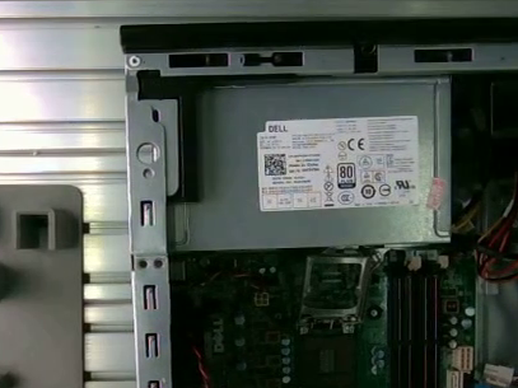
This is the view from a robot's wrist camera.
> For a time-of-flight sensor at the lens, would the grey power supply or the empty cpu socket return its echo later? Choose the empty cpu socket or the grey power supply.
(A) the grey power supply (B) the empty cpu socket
B
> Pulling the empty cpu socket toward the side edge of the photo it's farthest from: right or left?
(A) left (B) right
A
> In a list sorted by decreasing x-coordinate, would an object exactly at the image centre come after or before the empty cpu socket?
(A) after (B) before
A
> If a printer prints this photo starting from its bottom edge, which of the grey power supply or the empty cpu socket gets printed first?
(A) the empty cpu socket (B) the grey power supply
A
